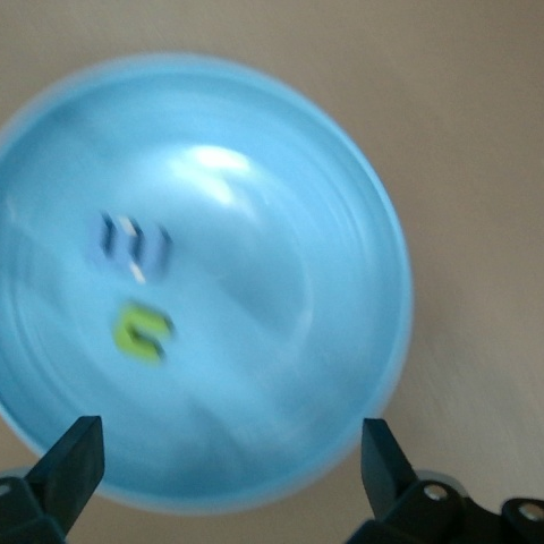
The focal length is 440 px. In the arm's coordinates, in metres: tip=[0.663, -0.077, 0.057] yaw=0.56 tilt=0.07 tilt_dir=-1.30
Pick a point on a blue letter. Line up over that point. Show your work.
Blue letter: at (129, 244)
Where the gripper would land: (241, 386)
Offset right in the image ≈ -0.050 m
Offset up in the image ≈ 0.071 m
Image right, in the arm's axes = (cos(yaw), sin(yaw)) = (cos(0.56), sin(0.56)) = (0.847, 0.531)
Image up, in the arm's axes = (-sin(yaw), cos(yaw)) = (-0.531, 0.847)
Move = offset right · image right + offset up · image up = -0.050 · (0.847, 0.531) + 0.071 · (-0.531, 0.847) = (-0.080, 0.034) m
Target = tip + move = (0.663, -0.077) + (-0.080, 0.034) = (0.583, -0.043) m
Length of the move = √((-0.080)² + 0.034²) = 0.087 m
Lined up before the move (within 0.02 m)? 0.087 ≥ 0.02, so no
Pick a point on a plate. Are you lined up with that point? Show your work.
Plate: at (268, 339)
Where the gripper would land: (241, 386)
Offset right in the image ≈ 0.013 m
Offset up in the image ≈ 0.023 m
Image right, in the arm's axes = (cos(yaw), sin(yaw)) = (cos(0.56), sin(0.56)) = (0.847, 0.531)
Image up, in the arm's axes = (-sin(yaw), cos(yaw)) = (-0.531, 0.847)
Move = offset right · image right + offset up · image up = 0.013 · (0.847, 0.531) + 0.023 · (-0.531, 0.847) = (-0.001, 0.026) m
Target = tip + move = (0.663, -0.077) + (-0.001, 0.026) = (0.662, -0.051) m
Length of the move = √((-0.001)² + 0.026²) = 0.026 m
Lined up (within 0.02 m)? 0.026 ≥ 0.02, so no
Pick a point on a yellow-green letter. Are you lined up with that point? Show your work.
Yellow-green letter: at (126, 333)
Where the gripper would land: (241, 386)
Offset right in the image ≈ -0.054 m
Offset up in the image ≈ 0.029 m
Image right, in the arm's axes = (cos(yaw), sin(yaw)) = (cos(0.56), sin(0.56)) = (0.847, 0.531)
Image up, in the arm's axes = (-sin(yaw), cos(yaw)) = (-0.531, 0.847)
Move = offset right · image right + offset up · image up = -0.054 · (0.847, 0.531) + 0.029 · (-0.531, 0.847) = (-0.061, -0.004) m
Target = tip + move = (0.663, -0.077) + (-0.061, -0.004) = (0.602, -0.081) m
Length of the move = √((-0.061)² + (-0.004)²) = 0.061 m
Lined up (within 0.02 m)? 0.061 ≥ 0.02, so no
